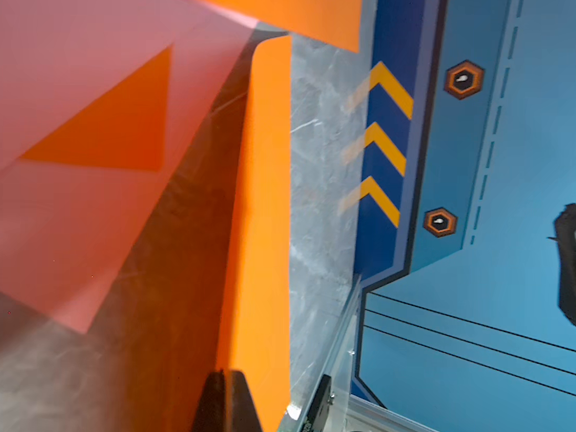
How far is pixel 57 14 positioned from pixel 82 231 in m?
0.056

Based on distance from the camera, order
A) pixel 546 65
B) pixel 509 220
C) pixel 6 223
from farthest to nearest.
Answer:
pixel 509 220, pixel 546 65, pixel 6 223

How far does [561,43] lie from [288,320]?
444 millimetres

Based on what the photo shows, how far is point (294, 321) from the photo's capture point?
32.6 cm

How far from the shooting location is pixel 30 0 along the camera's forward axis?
0.070m

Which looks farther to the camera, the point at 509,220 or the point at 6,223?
the point at 509,220

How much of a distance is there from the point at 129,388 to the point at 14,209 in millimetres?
83

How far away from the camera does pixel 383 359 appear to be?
2.399ft

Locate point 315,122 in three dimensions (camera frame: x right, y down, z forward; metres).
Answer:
(0.019, -0.072, 0.290)

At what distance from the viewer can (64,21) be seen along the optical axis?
0.079 m

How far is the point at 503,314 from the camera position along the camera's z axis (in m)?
0.614

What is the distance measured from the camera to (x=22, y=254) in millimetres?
81

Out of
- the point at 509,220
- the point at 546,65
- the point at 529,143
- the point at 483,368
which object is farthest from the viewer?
the point at 483,368

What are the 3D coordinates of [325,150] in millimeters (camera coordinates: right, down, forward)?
(30, -57, 328)

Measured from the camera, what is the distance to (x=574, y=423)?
2.106 feet

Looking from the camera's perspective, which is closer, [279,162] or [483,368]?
[279,162]

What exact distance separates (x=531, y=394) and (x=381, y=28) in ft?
1.905

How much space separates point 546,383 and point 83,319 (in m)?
0.725

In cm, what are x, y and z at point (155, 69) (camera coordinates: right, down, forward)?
(-4.6, -4.7, 11.3)

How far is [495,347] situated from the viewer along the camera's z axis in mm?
640

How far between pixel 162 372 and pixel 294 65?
0.599 ft

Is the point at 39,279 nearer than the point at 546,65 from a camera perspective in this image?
Yes

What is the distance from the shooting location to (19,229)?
7.9 cm
